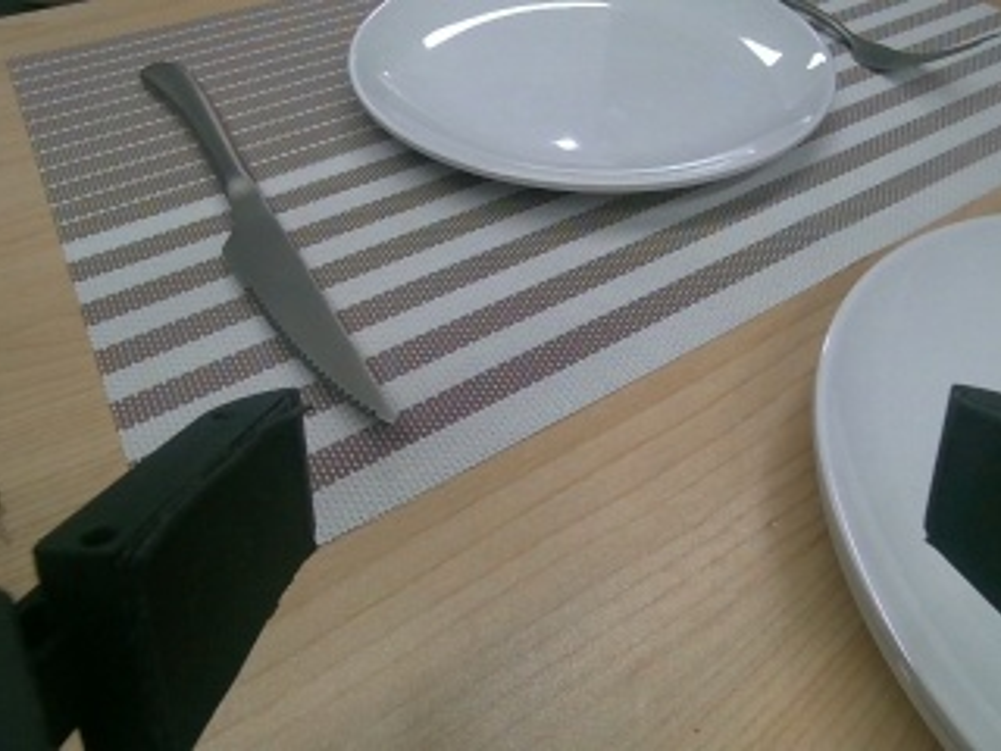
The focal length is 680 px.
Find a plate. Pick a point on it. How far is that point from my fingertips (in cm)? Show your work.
Where the fingertips would meet: pixel (604, 419), depth ≈ 11.4 cm
Plate: pixel (564, 95), depth ≈ 28.5 cm
Ahead = object depth - fingertip depth = 28.5 - 11.4 = 17.1 cm
Right of the fingertips ≈ -0.2 cm
Down from the fingertips ≈ -12.5 cm
Straight-line distance = √(ahead² + right² + down²) = √(17.1² + (-0.2)² + (-12.5)²) = 21.2 cm
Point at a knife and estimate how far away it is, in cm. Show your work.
Pixel: (270, 270)
Opposite edges: (233, 265), (284, 235)
Apparent size = √((284 - 233)² + (265 - 235)²) = 59 px
True size ≈ 1.9 cm
Distance from the camera = focal length × true size / apparent size = 680 × 1.9 / 59 = 21.9 cm
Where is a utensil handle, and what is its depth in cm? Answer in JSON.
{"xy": [170, 79], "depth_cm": 28.5}
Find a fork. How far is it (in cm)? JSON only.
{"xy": [877, 57], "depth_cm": 31.8}
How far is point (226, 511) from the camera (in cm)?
7.1
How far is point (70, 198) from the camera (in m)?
0.24
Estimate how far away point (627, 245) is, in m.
0.23
